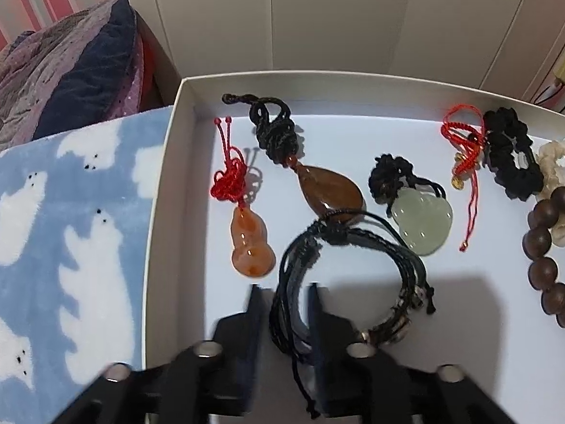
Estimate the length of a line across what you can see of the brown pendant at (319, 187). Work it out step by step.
Real span ≈ 2.6 cm
Opposite edges: (301, 191), (352, 182)
Apparent span = √((352 − 301)² + (191 − 182)²) = 52 px
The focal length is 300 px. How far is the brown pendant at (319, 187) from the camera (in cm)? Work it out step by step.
Depth = focal length × real span ÷ apparent span = 300 × 2.6 ÷ 52 = 15.0 cm
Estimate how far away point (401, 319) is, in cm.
12.2
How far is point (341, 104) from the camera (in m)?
0.17
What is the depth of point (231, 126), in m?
0.17
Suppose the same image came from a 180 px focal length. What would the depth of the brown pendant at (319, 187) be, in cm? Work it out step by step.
Depth = focal length × real span ÷ apparent span = 180 × 2.6 ÷ 52 = 9.0 cm
